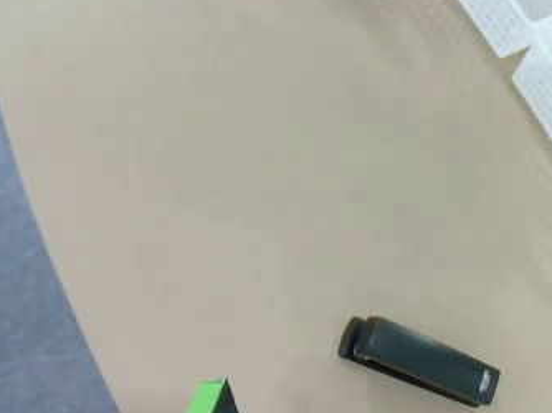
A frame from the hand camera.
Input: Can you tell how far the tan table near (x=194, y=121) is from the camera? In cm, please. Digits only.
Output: 49.0
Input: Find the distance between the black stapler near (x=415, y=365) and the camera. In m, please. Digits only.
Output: 0.401
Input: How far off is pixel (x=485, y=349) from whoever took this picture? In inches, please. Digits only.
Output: 17.8
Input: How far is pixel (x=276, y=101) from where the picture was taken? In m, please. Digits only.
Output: 0.503
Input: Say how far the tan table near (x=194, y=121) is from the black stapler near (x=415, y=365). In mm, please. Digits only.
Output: 261
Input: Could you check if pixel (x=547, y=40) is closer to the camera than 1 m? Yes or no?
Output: yes
